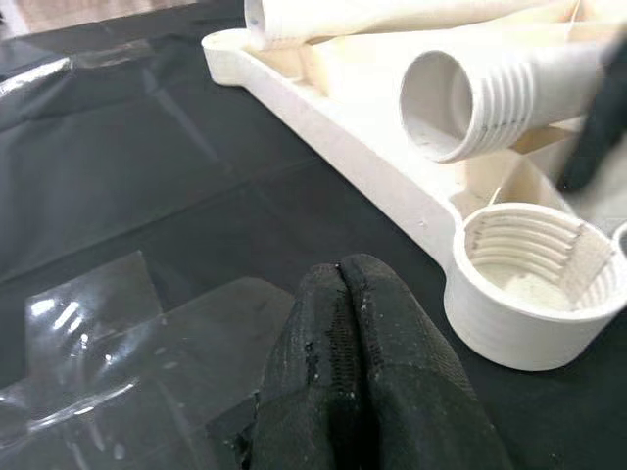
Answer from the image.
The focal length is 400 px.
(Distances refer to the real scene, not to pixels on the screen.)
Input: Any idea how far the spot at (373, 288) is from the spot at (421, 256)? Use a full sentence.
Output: The real-world distance between the spot at (373, 288) and the spot at (421, 256) is approximately 5.9 inches.
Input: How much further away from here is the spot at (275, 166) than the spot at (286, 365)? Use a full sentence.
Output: The depth of the spot at (275, 166) exceeds that of the spot at (286, 365) by 9.5 inches.
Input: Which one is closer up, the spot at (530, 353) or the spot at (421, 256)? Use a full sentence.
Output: Of the spot at (530, 353) and the spot at (421, 256), the shallower in depth is the spot at (530, 353).
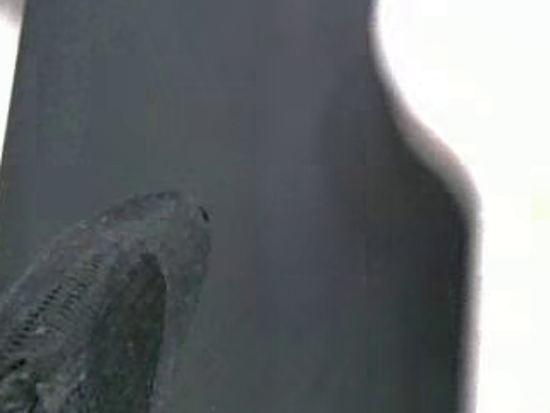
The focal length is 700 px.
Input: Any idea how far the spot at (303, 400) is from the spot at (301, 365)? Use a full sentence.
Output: The real-world distance between the spot at (303, 400) and the spot at (301, 365) is approximately 0.4 inches.
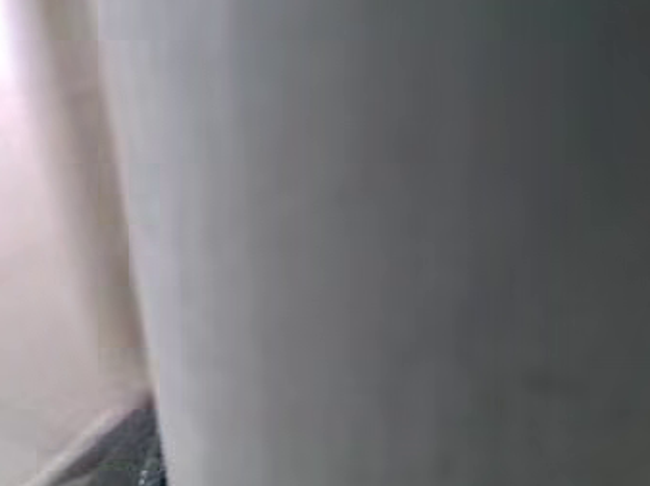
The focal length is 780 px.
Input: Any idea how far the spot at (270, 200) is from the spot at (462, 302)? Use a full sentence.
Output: The real-world distance between the spot at (270, 200) and the spot at (462, 302) is approximately 0.5 inches.
